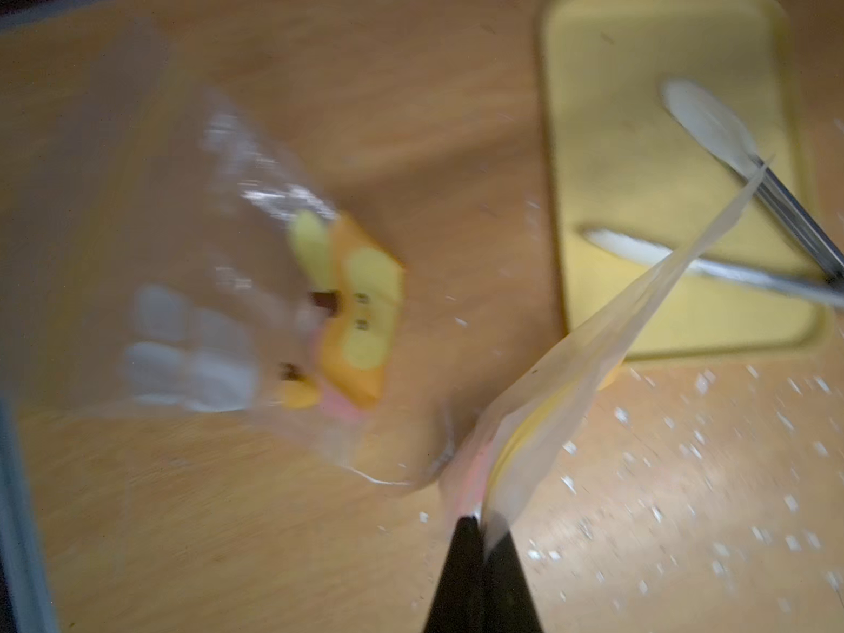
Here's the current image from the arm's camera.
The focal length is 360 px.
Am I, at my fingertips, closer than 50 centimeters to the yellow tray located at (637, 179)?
Yes
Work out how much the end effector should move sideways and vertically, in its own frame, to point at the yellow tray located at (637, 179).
14.5 centimeters to the right; 5.3 centimeters up
